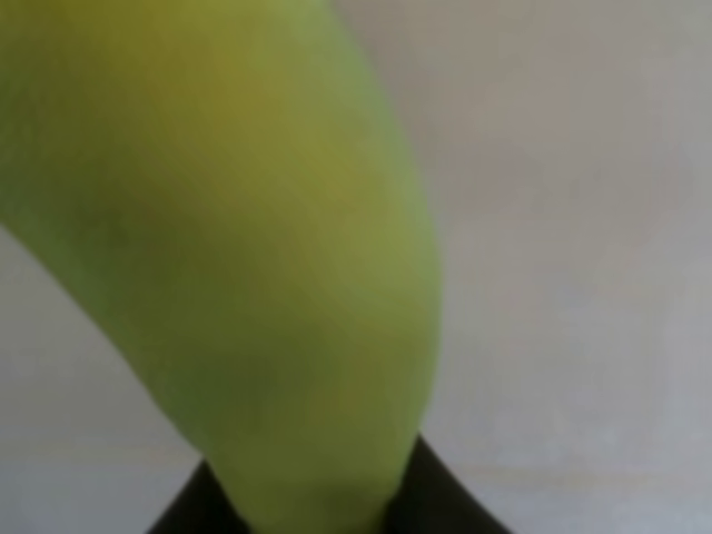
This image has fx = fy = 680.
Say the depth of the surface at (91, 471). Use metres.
around 0.254 metres
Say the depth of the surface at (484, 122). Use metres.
around 0.226 metres
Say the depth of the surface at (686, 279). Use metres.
around 0.244 metres
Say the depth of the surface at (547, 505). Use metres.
around 0.265 metres
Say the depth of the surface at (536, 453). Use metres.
around 0.259 metres
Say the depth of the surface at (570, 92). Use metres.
around 0.225 metres
